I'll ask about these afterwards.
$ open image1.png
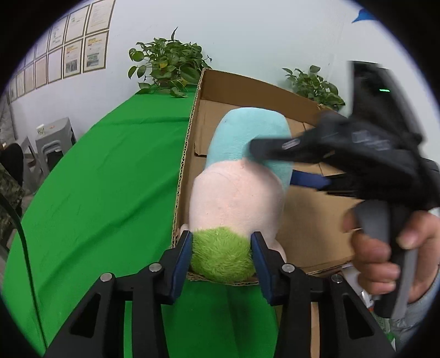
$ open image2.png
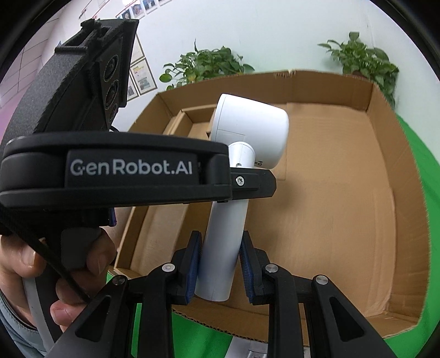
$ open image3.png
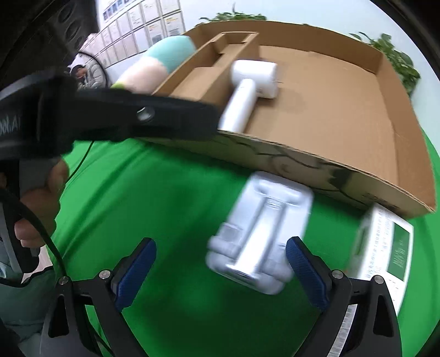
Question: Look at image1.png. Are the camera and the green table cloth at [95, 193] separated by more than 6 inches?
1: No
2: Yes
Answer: 2

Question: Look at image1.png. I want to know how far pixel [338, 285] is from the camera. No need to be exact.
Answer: 2 inches

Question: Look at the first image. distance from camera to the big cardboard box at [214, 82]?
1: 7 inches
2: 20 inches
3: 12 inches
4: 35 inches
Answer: 3

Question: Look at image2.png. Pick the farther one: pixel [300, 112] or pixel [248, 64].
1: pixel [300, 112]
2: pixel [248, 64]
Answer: 2

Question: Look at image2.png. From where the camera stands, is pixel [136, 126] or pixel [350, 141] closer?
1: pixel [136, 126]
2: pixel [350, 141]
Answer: 2

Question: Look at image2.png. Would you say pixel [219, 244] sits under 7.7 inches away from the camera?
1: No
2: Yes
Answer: 2

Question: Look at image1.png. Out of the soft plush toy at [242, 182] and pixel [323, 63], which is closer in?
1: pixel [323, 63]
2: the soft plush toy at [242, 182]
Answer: 2

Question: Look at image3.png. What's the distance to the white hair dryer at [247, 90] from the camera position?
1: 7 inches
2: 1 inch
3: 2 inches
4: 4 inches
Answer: 1

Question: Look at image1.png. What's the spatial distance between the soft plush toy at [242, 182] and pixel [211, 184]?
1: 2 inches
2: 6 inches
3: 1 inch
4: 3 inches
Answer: 3

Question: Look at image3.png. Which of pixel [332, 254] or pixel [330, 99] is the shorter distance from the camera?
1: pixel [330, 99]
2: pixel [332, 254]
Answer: 2

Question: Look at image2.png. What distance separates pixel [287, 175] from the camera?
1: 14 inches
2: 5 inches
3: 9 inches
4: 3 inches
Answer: 3

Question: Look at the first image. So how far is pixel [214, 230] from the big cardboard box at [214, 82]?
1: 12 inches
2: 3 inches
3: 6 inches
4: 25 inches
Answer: 1

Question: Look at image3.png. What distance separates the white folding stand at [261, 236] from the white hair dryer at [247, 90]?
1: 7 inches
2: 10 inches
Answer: 1

